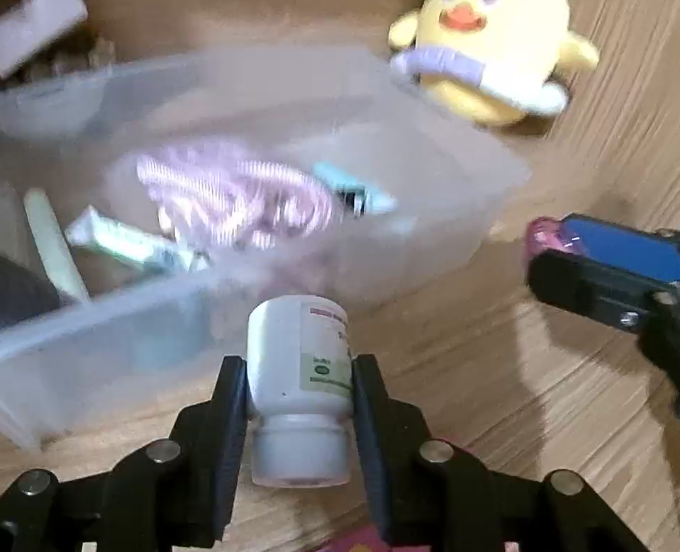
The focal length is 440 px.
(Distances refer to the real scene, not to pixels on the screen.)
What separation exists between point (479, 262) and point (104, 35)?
0.335m

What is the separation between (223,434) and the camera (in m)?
0.086

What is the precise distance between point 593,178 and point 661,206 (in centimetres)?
8.4

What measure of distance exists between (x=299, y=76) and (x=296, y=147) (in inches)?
2.15

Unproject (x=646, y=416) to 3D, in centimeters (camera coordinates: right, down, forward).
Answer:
(19.2, 8.8, 21.2)

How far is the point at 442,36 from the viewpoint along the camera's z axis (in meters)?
0.339

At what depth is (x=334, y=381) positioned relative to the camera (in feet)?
0.357

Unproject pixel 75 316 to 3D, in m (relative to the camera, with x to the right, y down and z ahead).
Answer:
(-0.071, 0.012, 0.102)

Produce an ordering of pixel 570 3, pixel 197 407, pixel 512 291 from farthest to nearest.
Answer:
pixel 570 3 > pixel 512 291 > pixel 197 407

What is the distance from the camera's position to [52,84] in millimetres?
175

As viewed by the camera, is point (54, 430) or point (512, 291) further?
point (512, 291)

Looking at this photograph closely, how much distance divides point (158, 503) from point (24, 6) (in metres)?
0.286

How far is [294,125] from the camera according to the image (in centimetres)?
30.0

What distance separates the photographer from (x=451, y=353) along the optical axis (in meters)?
0.217

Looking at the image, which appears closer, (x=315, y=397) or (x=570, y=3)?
(x=315, y=397)

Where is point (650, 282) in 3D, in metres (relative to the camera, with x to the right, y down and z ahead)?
(0.096, 0.003, 0.110)

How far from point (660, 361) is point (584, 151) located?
37.4cm

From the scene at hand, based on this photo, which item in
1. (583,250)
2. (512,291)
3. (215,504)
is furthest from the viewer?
(512,291)

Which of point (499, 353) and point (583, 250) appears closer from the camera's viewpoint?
point (583, 250)

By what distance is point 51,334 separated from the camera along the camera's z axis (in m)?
0.097

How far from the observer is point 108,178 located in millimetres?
239

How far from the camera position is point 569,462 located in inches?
7.29

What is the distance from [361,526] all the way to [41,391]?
0.127 metres
